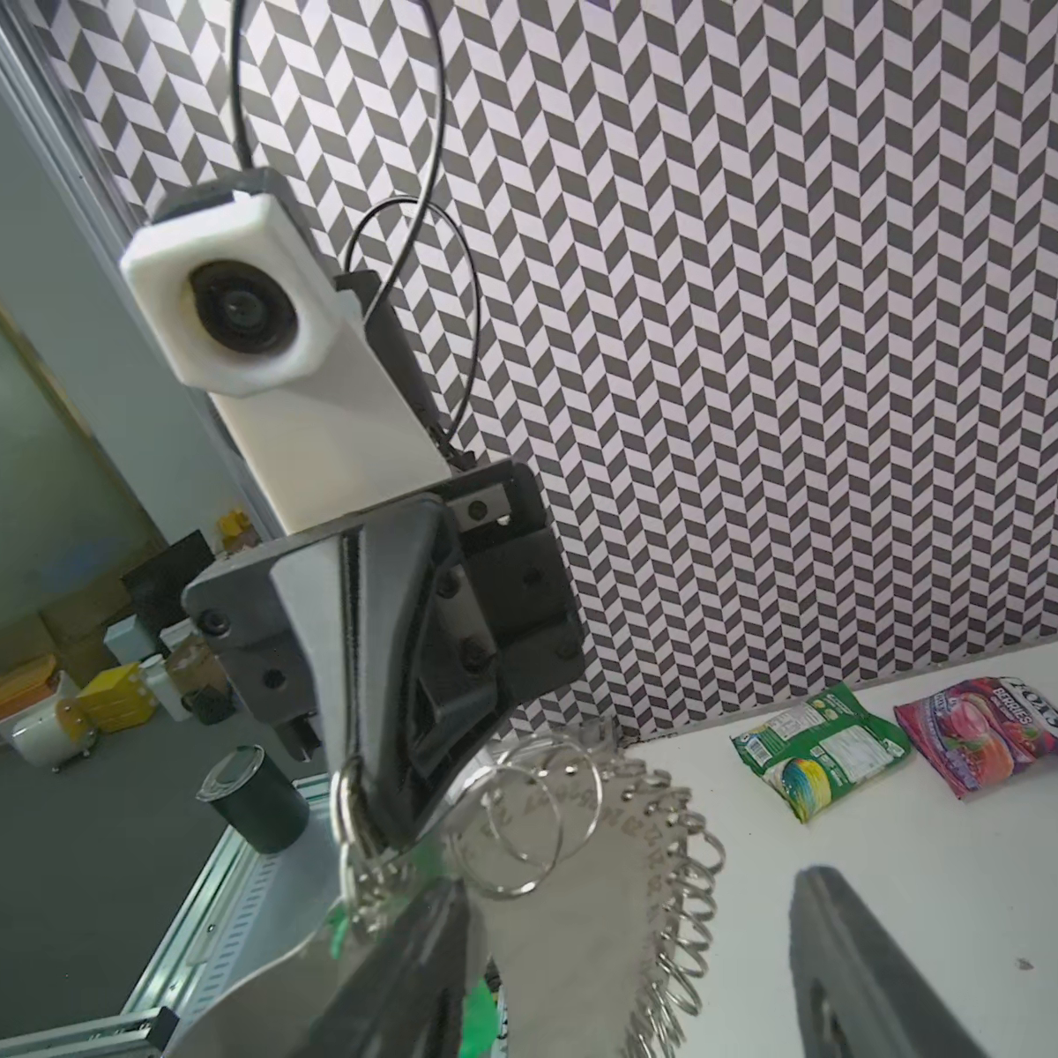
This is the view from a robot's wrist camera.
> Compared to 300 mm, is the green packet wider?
No
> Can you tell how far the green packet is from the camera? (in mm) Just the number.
680
